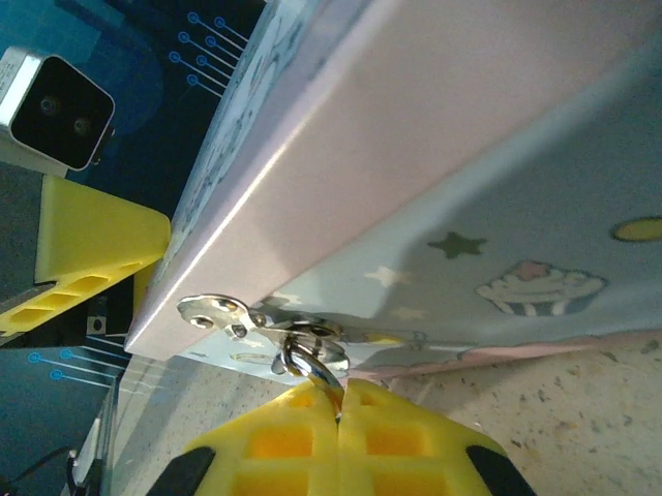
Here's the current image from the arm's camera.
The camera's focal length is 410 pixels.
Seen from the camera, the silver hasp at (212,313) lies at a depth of 87 millimetres.
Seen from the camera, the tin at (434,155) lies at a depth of 42 millimetres.
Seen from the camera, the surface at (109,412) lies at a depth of 603 millimetres.
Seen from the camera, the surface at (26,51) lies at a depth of 173 millimetres.
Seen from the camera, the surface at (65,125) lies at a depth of 187 millimetres.
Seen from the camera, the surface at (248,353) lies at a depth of 117 millimetres.
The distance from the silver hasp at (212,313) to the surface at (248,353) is 34 millimetres.
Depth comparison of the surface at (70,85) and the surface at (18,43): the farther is the surface at (18,43).
